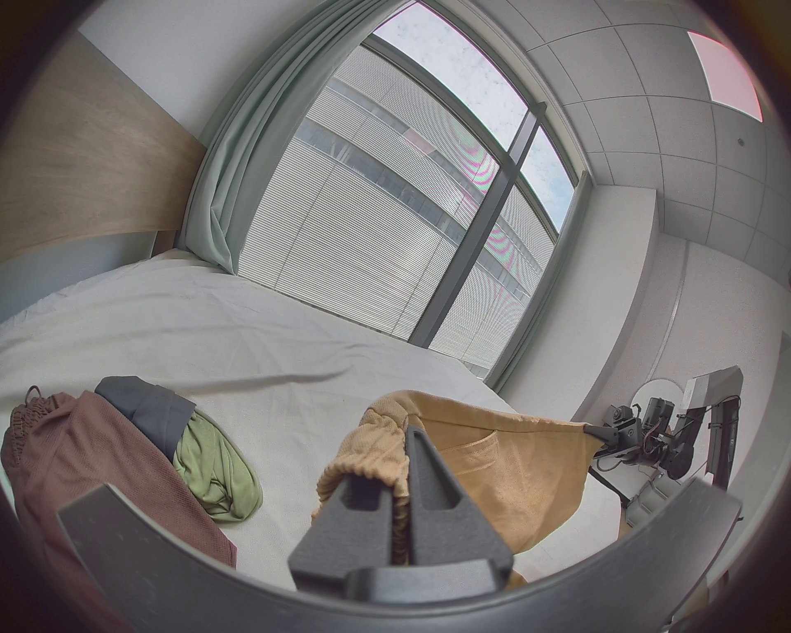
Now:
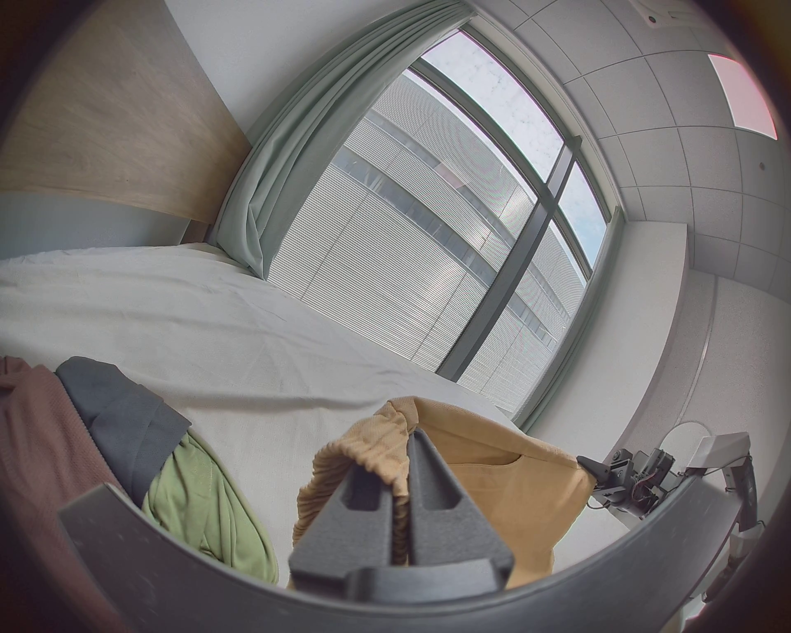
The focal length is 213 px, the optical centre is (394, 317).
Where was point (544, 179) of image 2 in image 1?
[506, 148]
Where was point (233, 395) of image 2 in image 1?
[222, 381]
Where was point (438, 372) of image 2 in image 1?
[410, 338]
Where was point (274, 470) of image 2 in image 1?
[257, 429]
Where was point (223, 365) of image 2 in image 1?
[211, 360]
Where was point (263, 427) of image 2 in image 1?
[247, 401]
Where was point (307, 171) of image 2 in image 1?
[262, 166]
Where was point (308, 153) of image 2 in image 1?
[261, 149]
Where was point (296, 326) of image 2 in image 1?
[267, 316]
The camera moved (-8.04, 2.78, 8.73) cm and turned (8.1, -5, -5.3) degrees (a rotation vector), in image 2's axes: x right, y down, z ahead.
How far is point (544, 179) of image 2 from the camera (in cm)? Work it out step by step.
Same point in image 1: (506, 148)
Lens distortion: too large to triangulate
Estimated depth: about 137.3 cm
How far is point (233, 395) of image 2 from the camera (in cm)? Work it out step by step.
Same point in image 1: (222, 381)
Lens distortion: too large to triangulate
Estimated depth: about 24.9 cm
